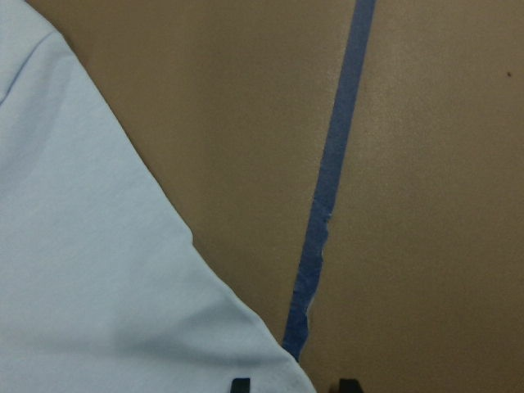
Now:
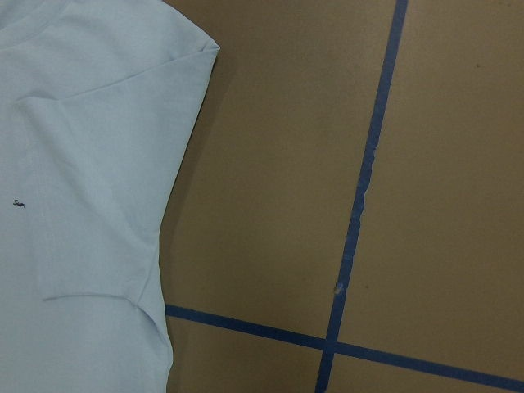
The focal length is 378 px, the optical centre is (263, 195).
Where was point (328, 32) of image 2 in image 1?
[249, 22]
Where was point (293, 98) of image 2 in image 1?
[183, 125]
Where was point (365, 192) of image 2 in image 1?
[310, 304]
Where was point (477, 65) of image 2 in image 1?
[508, 76]
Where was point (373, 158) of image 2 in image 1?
[326, 235]
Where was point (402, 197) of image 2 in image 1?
[385, 317]
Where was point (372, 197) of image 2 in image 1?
[325, 315]
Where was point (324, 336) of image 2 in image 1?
out of view
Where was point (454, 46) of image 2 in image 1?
[464, 44]
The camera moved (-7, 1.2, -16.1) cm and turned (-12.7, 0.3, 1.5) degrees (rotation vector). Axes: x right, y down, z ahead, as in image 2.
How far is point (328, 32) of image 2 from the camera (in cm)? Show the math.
In image 1: (249, 22)
Lens distortion: small
Without the rotation = (249, 22) rotated by (12.7, -0.3, -1.5) degrees = (238, -92)
Parallax in y = -92 − 32 = -124 px
Pixels from centre = -92 − 195 = -287 px
Depth = (focal length × move down − pixels from centre × move ahead) / parallax = (378 × 1.2 − (-287) × (-16.1)) / (-124) = (453.6 − 4620.7) / (-124) = -4167.1 / (-124) = 33.6 cm
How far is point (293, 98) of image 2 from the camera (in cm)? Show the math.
In image 1: (183, 125)
Lens distortion: small
Without the rotation = (183, 125) rotated by (12.7, -0.3, -1.5) degrees = (172, 35)
Parallax in x = 172 − 293 = -121 px
Pixels from centre = 172 − 263 = -91 px
Depth = (focal length × move right − pixels from centre × move ahead) / parallax = (378 × (-7) − (-91) × (-16.1)) / (-121) = (-2646 − 1465.1) / (-121) = -4111.1 / (-121) = 34.0 cm
